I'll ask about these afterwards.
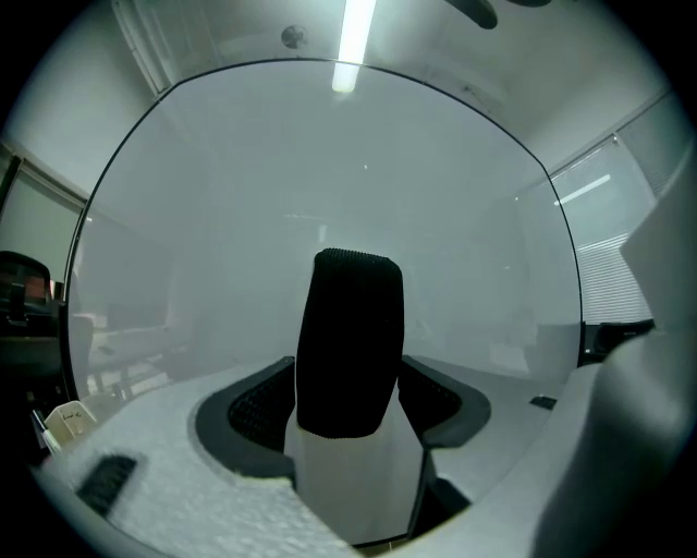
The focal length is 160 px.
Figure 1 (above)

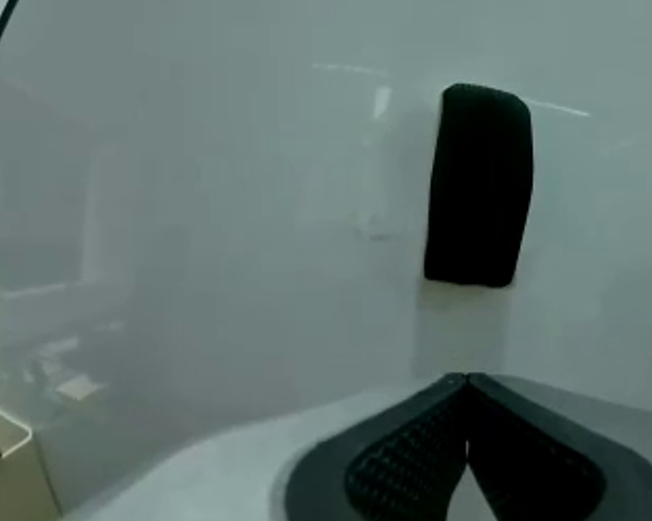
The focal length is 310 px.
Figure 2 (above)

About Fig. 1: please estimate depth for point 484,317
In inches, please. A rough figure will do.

Approximately 5 inches.

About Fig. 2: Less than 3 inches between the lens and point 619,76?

No.

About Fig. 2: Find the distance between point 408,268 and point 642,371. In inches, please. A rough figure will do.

Approximately 8 inches.

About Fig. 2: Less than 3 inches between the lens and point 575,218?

No.

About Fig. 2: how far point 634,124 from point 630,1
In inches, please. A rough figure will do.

Approximately 6 inches.

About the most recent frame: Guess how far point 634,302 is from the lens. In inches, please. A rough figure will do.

Approximately 6 inches.

